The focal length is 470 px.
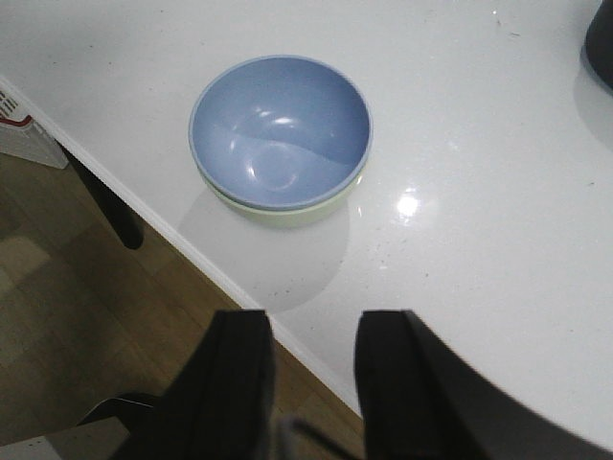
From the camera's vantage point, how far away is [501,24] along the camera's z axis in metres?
0.505

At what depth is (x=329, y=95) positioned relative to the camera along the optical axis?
1.243 ft

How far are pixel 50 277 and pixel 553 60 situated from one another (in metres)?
1.243

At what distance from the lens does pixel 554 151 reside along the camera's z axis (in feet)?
1.366

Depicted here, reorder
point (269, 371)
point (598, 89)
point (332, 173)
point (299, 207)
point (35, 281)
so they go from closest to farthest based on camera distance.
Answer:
1. point (269, 371)
2. point (299, 207)
3. point (332, 173)
4. point (598, 89)
5. point (35, 281)

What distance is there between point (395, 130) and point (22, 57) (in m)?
0.393

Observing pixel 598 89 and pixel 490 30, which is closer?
pixel 598 89

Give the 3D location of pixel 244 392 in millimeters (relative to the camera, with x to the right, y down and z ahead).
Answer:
(-10, 30, 82)

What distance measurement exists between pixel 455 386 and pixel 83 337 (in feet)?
4.128

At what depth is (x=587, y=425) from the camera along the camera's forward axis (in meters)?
0.305

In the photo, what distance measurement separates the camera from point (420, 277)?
359mm

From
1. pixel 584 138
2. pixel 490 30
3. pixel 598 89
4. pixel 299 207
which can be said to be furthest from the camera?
pixel 490 30

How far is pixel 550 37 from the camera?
49.2 cm

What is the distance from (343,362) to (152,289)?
0.994 meters

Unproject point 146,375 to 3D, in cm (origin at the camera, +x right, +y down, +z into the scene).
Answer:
(-37.1, 36.8, 112.1)

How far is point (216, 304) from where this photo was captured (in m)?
1.200

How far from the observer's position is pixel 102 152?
0.430 meters

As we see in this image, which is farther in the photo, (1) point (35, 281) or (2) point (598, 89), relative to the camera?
(1) point (35, 281)

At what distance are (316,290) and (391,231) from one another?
0.079 metres

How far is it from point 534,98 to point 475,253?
184mm

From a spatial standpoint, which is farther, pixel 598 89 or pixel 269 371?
pixel 598 89

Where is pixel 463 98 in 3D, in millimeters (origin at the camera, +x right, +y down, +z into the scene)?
(152, -115, 452)

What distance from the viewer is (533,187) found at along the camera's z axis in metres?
0.398
